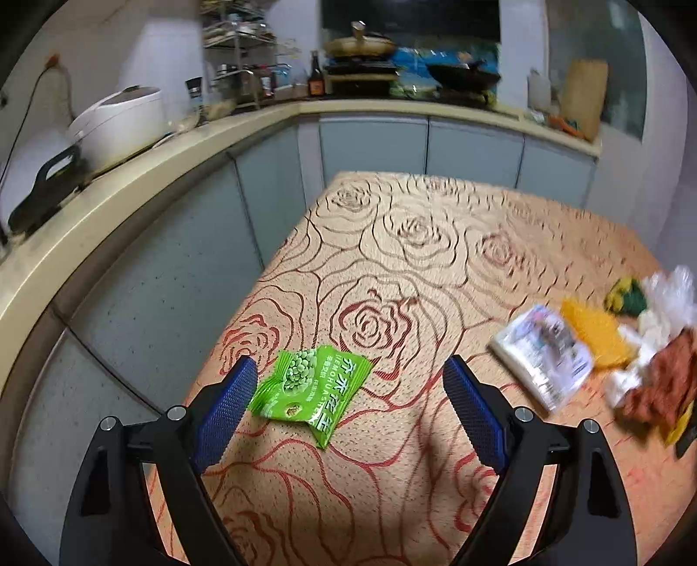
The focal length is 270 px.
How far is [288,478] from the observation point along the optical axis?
121 mm

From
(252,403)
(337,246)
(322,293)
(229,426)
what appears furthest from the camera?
(337,246)

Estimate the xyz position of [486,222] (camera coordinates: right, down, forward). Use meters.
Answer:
(0.180, -0.087, 0.310)

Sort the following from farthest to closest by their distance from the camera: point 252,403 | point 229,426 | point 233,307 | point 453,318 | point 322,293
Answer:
point 233,307 > point 322,293 > point 453,318 > point 252,403 > point 229,426

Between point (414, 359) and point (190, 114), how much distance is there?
0.937m

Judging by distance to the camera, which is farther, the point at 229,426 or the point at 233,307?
the point at 233,307

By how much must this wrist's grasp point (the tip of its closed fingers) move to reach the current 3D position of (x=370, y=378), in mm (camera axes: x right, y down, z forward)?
(15, 24, 39)

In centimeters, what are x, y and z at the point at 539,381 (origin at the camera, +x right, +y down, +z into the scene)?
(12.3, 5.9, 13.3)

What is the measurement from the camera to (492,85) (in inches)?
29.63

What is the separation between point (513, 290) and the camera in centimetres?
22.0

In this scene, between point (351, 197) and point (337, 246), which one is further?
point (351, 197)

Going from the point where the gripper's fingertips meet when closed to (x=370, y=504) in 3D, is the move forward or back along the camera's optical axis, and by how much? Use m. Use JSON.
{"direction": "back", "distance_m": 0.022}

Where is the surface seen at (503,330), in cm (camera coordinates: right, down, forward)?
(10.9, 2.9, 16.5)

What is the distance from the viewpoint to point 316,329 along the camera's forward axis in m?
0.200

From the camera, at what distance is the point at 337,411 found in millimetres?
137

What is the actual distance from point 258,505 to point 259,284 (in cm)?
18.6

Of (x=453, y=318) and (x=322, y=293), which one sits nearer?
(x=453, y=318)

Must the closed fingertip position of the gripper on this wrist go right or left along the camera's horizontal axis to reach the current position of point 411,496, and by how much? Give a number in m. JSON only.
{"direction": "right", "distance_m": 0.034}

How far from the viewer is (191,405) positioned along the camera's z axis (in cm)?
7.4

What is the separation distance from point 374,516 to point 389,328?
13.2cm

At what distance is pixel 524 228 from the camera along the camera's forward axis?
0.300 metres

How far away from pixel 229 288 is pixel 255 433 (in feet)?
1.368

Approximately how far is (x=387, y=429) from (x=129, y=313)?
31.9 centimetres

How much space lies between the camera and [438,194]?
0.369m

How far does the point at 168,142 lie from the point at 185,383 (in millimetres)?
578

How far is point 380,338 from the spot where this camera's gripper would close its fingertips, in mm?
66

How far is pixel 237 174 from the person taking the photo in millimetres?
488
